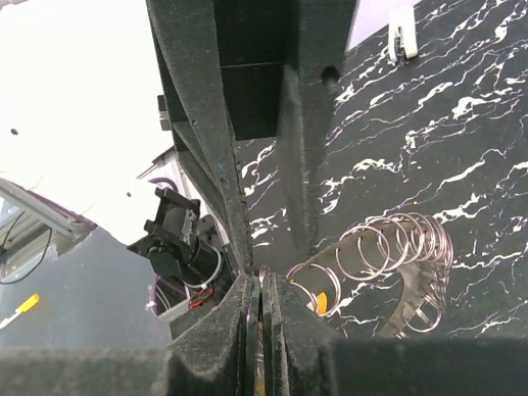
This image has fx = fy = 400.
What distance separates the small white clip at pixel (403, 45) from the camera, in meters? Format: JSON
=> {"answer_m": 0.60}
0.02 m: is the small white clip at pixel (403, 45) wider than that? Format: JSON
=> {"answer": true}
